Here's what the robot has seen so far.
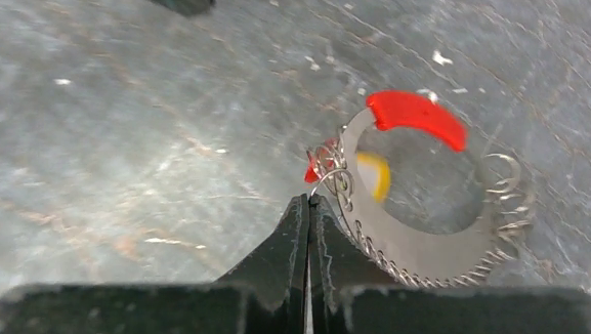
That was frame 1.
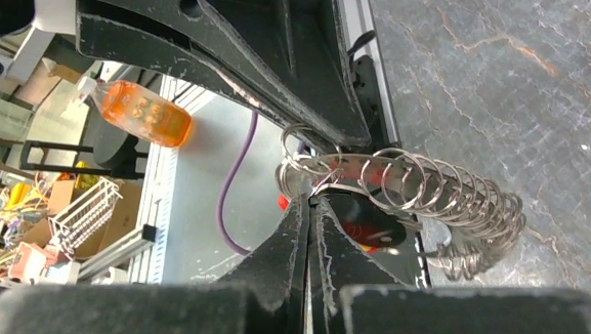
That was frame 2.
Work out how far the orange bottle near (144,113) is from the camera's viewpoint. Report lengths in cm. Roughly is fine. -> Approx. 80 centimetres.
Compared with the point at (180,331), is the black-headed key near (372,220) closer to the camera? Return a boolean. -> False
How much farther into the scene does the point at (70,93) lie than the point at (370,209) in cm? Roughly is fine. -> Approx. 432 centimetres.
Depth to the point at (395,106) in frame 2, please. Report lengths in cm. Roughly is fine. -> Approx. 52 centimetres.
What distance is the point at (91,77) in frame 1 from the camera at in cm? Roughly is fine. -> Approx. 27 centimetres.
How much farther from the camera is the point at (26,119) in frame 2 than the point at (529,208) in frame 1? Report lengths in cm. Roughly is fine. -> 410 centimetres.
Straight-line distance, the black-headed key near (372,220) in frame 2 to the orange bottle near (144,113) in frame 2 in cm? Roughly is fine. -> Approx. 71 centimetres.
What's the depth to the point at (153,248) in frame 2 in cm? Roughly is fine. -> Approx. 80 centimetres.
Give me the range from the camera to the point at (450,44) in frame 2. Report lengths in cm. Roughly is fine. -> Approx. 49 centimetres.
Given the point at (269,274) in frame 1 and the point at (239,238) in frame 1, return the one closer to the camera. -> The point at (269,274) in frame 1.
